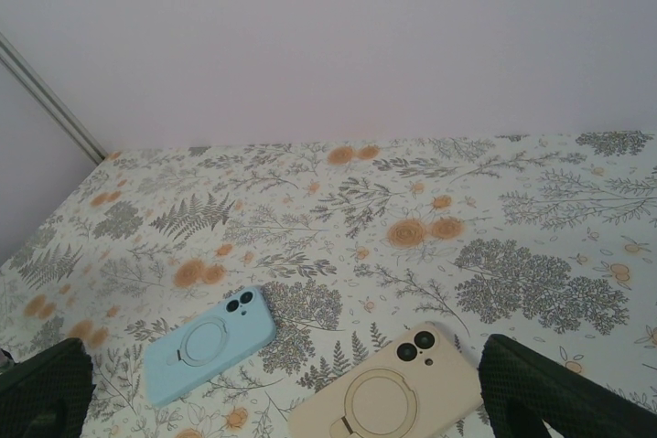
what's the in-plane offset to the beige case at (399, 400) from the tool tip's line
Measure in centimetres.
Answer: right: 8.7 cm, then down: 18.4 cm
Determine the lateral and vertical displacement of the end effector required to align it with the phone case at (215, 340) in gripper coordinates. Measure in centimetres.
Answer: left: 7.8 cm, then down: 21.8 cm
